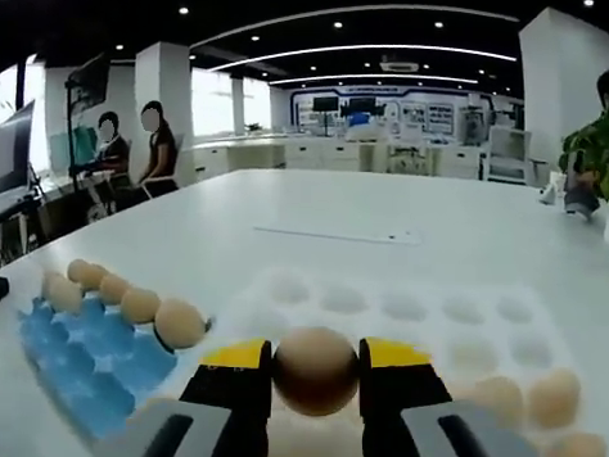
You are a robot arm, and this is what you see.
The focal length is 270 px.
How far is the surface at x=510, y=135 located from the surface at x=298, y=168 in meters? Return JSON.
Answer: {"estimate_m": 2.28}
What's the camera's distance to the surface at x=180, y=387 in meters? Return JSON.
Answer: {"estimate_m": 0.14}
From the camera's point of view, is the surface at x=229, y=30 or the surface at x=459, y=325 farther away? Return JSON.
Answer: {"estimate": "surface at x=229, y=30"}
Measure the straight-line distance from the surface at x=229, y=30 to the surface at x=180, y=387. (in meters) Return JSON.
Answer: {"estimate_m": 4.82}
What is the distance between the camera and the surface at x=497, y=274 in meters? Return JSON.
Answer: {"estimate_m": 0.29}
Which is the more distant of the surface at x=510, y=135 and the surface at x=238, y=58? Return JSON.
Answer: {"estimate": "surface at x=238, y=58"}
